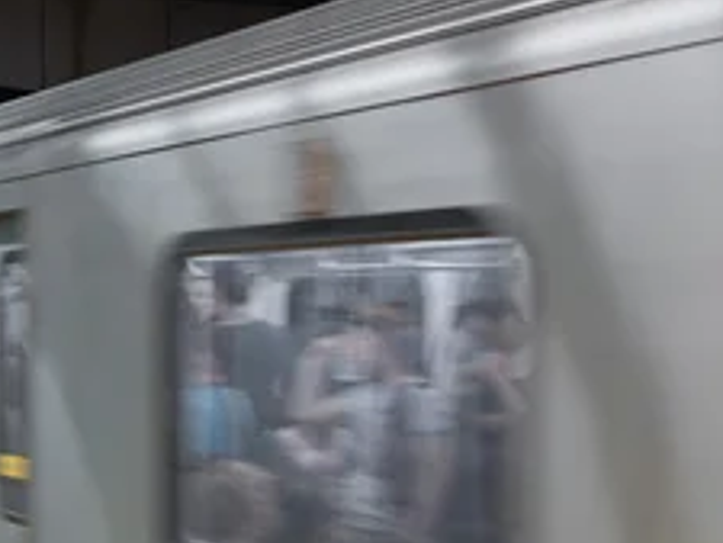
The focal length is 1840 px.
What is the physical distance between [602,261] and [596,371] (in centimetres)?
16

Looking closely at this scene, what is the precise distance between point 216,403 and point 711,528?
1.68 m

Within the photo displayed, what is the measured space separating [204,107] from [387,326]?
95cm

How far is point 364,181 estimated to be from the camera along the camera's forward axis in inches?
132

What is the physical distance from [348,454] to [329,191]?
50 cm

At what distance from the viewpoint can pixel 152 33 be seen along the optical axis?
472 inches

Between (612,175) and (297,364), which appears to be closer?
(612,175)

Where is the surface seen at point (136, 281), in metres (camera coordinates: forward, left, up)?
(4.32, 0.53, -0.02)

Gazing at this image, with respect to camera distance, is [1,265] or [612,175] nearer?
[612,175]

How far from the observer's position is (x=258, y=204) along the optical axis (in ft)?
12.3

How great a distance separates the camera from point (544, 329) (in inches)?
112

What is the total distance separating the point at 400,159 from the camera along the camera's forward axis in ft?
10.7

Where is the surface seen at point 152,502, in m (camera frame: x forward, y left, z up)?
(4.26, 0.49, -0.54)

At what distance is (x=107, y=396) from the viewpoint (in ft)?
14.8

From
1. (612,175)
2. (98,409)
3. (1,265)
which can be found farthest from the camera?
(1,265)

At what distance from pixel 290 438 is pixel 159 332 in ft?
2.23

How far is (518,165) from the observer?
2.94m

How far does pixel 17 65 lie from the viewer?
1165 cm

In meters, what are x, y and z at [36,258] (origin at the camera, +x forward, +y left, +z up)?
(4.96, 0.88, 0.03)

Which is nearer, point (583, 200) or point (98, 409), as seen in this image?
point (583, 200)

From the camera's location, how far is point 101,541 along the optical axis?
14.9 ft

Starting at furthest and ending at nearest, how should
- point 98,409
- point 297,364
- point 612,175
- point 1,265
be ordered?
point 1,265 > point 98,409 > point 297,364 > point 612,175

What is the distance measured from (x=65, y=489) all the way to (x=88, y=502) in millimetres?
161
